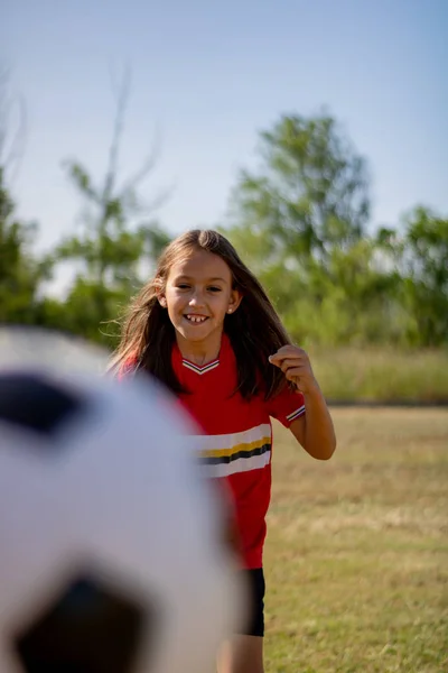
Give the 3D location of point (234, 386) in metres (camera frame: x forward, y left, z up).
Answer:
(2.51, -0.03, -0.14)

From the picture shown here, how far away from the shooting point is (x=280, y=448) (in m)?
9.59

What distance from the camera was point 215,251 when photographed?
100 inches

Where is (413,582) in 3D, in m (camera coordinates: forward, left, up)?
(4.30, -0.92, -1.19)

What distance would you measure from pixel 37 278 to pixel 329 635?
64.3 ft

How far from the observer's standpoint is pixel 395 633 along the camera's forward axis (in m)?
3.56

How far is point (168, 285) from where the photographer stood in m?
2.55

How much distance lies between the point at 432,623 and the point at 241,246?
2986cm

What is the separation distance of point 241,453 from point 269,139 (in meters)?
34.7

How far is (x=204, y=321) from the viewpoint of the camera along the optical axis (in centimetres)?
247

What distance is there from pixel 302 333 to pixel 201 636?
27535 millimetres

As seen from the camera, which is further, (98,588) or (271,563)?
(271,563)

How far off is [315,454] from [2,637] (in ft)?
3.86

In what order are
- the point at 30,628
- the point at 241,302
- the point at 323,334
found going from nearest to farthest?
1. the point at 30,628
2. the point at 241,302
3. the point at 323,334

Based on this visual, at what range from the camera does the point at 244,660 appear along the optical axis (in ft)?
7.77

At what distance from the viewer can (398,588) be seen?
421cm

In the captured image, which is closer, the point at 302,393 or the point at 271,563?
the point at 302,393

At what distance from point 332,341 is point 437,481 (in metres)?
20.9

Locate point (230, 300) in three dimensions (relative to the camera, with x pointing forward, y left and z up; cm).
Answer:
(261, -2, 11)

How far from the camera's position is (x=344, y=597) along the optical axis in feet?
13.2

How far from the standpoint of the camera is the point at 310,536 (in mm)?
5227

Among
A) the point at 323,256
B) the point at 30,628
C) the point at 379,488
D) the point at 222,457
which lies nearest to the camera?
the point at 30,628

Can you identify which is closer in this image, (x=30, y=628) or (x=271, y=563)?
(x=30, y=628)
